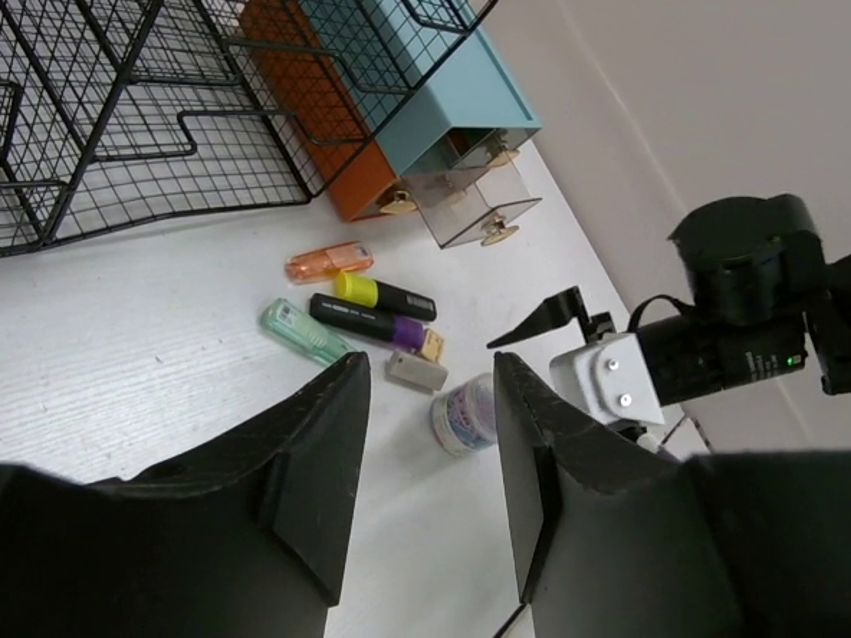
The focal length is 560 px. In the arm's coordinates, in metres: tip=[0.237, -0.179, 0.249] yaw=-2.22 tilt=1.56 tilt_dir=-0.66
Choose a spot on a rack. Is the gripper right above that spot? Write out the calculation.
Rack: pixel (166, 55)
Spot straight below the gripper: (136, 550)
Gap right in the picture ≈ -0.101 m (measured parallel to the ground, though from here the point appears right of the landing spot)
Gap up in the picture ≈ 0.368 m
Picture right, in the arm's axes = (cos(yaw), sin(yaw)) = (cos(-2.22), sin(-2.22)) = (-0.605, -0.797)
Picture up, in the arm's axes = (-sin(yaw), cos(yaw)) = (0.797, -0.605)
Move = gap right × picture right + gap up × picture up = -0.101 × (-0.605, -0.797) + 0.368 × (0.797, -0.605) = (0.354, -0.142) m
Goal = tip + move = (0.237, -0.179) + (0.354, -0.142) = (0.591, -0.321) m
Length of the move = √(0.354² + (-0.142)²) = 0.381 m
Lined up (within 0.02 m)? 0.381 ≥ 0.02, so no
